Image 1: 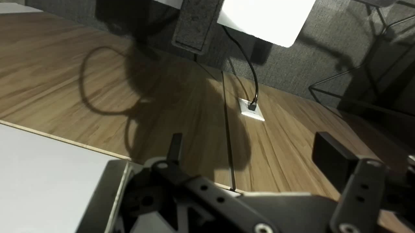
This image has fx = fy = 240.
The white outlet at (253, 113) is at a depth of 78.7 centimetres.
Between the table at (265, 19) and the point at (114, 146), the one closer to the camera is the table at (265, 19).
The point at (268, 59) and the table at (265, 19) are 80.8 centimetres apart.
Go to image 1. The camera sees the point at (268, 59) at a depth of 111.0 centimetres.
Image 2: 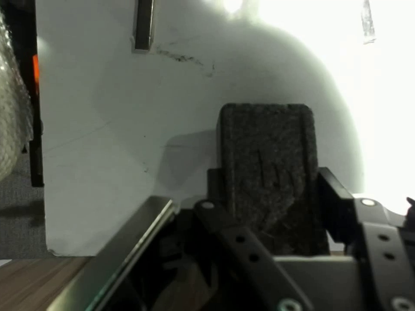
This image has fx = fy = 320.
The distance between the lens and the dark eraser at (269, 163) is 15.5 centimetres.
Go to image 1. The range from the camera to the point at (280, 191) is 47.0 centimetres.
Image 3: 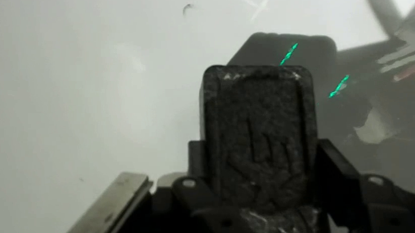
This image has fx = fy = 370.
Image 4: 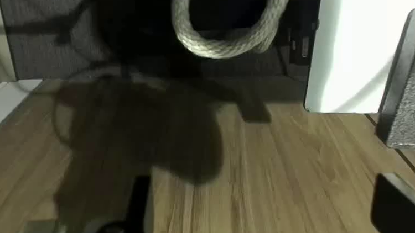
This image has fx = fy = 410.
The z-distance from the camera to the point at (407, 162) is 83.1 centimetres.
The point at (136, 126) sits 101.3 centimetres from the camera.
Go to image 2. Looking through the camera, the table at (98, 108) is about 20.9 centimetres away.
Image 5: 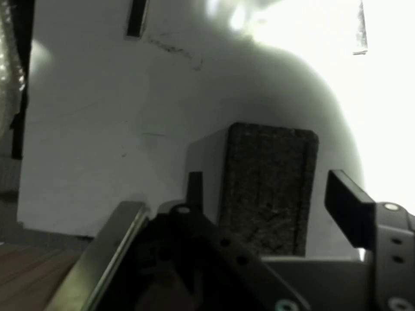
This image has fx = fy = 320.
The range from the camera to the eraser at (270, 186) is 19.6 centimetres.
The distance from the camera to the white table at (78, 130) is 21.1 centimetres.
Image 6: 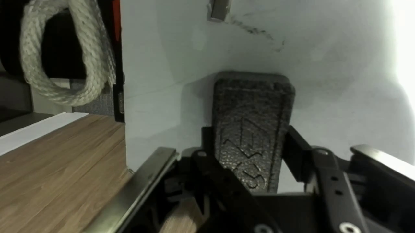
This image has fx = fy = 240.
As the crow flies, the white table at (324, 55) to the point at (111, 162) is 73.9 centimetres.
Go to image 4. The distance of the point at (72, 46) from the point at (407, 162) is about 101.3 centimetres.
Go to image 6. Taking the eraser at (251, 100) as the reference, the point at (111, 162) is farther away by 60.8 centimetres.
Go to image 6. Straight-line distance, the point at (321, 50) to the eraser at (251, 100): 5.9 centimetres.
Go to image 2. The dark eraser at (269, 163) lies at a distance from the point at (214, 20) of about 10.7 centimetres.
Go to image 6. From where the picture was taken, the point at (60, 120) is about 110.5 centimetres away.
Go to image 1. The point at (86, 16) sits 118.1 centimetres from the camera.
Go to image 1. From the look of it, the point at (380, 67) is 109.8 centimetres from the camera.
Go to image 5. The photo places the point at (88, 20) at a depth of 21.3 centimetres.
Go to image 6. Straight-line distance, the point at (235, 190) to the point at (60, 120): 123.0 centimetres.
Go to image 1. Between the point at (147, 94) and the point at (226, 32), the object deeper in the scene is the point at (226, 32).
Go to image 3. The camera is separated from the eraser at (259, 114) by 16.0 centimetres.
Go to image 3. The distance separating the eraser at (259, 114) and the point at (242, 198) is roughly 3.7 centimetres.
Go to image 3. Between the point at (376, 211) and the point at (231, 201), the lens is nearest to the point at (376, 211).
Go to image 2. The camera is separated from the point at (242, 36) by 20.4 centimetres.
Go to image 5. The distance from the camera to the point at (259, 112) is 20.2 centimetres.
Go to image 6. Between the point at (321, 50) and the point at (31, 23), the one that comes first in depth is the point at (321, 50).
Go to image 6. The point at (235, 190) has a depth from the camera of 8.9 centimetres.
